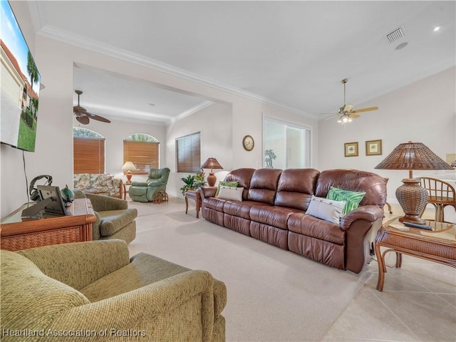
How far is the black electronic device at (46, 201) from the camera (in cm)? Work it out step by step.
Edges: (22, 211), (65, 211)
Physical span ≈ 31.5 cm
Apparent span = 65 − 22 = 43 px
Focal length ≈ 190 px
Distance = focal length × physical span ÷ apparent span = 190 × 31.5 ÷ 43 = 139.2 cm
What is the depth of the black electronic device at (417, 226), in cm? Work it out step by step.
Edges: (403, 223), (431, 227)
Physical span ≈ 24.0 cm
Apparent span = √((431 − 403)² + (227 − 223)²) = 28 px
Distance = focal length × physical span ÷ apparent span = 190 × 24.0 ÷ 28 = 162.9 cm
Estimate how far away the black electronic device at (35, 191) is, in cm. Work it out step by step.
Edges: (49, 175), (30, 200)
Physical span ≈ 27.3 cm
Apparent span = √((49 − 30)² + (200 − 175)²) = 31 px
Distance = focal length × physical span ÷ apparent span = 190 × 27.3 ÷ 31 = 167.3 cm
